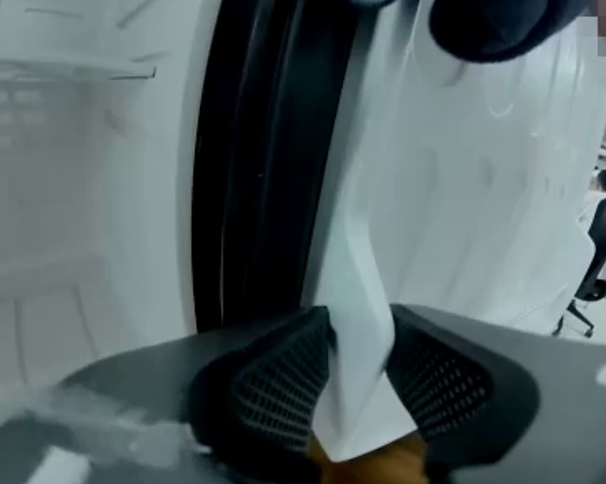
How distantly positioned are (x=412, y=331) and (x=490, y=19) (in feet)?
0.350

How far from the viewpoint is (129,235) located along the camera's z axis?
15.7cm

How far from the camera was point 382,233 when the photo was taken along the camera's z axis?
0.130 metres

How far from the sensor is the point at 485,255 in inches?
6.64

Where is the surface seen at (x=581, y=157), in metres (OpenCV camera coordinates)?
(0.300, -0.074, 0.160)

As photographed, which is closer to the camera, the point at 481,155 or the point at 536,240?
the point at 481,155

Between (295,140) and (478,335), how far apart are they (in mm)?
93

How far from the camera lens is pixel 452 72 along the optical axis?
8.9 centimetres

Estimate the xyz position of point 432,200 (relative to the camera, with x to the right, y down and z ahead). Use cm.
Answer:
(7.1, -2.1, 12.6)

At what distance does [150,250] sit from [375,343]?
0.131 meters

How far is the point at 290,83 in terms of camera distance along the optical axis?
0.262 feet

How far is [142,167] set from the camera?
0.427 feet

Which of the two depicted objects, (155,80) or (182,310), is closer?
(155,80)

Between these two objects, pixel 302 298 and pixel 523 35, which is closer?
pixel 523 35

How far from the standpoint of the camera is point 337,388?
121 mm

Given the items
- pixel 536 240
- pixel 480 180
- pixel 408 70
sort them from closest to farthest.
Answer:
pixel 408 70, pixel 480 180, pixel 536 240

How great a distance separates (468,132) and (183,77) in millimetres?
148

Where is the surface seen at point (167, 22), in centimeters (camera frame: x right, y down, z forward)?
(-7.5, -10.4, 9.2)

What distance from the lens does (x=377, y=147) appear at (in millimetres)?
84

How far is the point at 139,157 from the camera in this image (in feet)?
0.428

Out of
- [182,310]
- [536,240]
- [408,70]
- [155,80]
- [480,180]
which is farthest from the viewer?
[536,240]

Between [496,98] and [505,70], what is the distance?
0.020m

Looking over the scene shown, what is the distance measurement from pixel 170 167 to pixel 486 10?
0.141 meters
